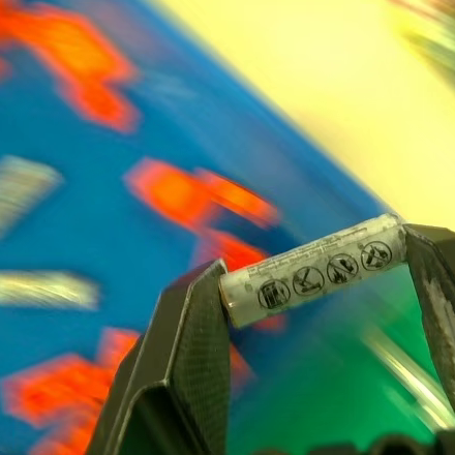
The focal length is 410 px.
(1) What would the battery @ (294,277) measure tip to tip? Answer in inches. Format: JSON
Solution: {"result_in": 1.9}
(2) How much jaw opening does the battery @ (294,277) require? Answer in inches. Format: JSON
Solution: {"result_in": 0.5}
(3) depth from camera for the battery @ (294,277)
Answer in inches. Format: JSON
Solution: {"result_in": 3.9}
